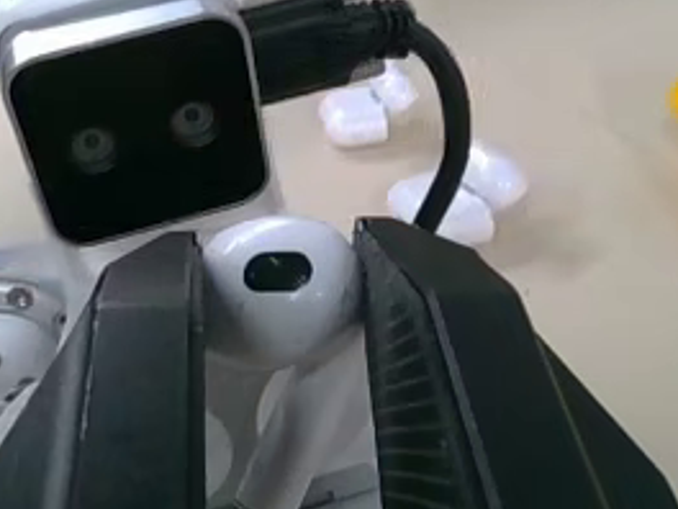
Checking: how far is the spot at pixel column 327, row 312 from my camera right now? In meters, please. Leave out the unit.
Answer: 0.100
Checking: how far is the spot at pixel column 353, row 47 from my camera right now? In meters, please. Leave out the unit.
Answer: 0.191
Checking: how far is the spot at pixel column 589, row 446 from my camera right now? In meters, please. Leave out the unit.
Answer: 0.070
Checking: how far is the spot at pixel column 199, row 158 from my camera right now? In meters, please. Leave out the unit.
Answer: 0.172
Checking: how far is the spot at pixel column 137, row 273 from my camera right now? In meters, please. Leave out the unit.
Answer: 0.085
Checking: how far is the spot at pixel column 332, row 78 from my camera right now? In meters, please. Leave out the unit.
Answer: 0.194
